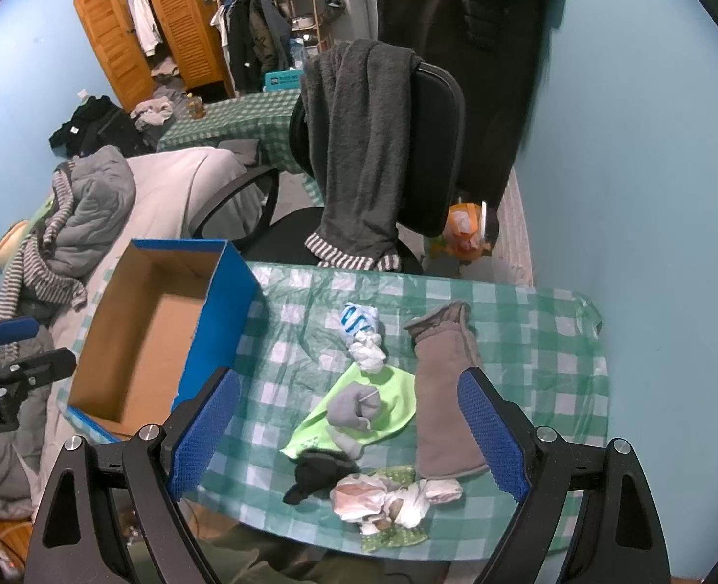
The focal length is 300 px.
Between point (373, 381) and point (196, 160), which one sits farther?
point (196, 160)

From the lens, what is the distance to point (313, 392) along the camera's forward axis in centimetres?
37.6

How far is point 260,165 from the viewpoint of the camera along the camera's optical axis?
1.50 meters

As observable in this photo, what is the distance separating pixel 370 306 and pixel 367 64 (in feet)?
1.55

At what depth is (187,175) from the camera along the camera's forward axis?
1058 millimetres

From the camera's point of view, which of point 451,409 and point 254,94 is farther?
point 254,94

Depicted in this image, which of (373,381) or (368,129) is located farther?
(368,129)

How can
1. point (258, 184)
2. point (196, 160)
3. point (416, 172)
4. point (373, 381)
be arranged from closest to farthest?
point (373, 381), point (416, 172), point (196, 160), point (258, 184)

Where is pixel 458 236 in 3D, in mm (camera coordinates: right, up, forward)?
(321, 178, 930)

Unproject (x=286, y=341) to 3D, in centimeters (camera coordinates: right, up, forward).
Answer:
(-10.1, -7.0, 41.3)

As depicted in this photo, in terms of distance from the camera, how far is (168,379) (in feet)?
1.29

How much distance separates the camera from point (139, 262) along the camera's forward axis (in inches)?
16.88

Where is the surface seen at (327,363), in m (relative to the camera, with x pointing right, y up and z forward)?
(-0.042, -0.095, 0.394)

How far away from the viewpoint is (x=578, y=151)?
45.9 cm

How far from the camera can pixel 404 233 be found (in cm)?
117.6

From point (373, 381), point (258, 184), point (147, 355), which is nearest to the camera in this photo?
point (373, 381)

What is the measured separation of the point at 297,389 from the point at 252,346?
94mm

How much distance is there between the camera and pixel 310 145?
657mm

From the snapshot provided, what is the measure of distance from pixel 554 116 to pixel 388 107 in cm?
45.7

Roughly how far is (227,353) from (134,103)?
8.824ft

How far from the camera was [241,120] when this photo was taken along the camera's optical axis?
1409mm

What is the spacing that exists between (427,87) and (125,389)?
76.1cm

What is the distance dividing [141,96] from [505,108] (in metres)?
2.73
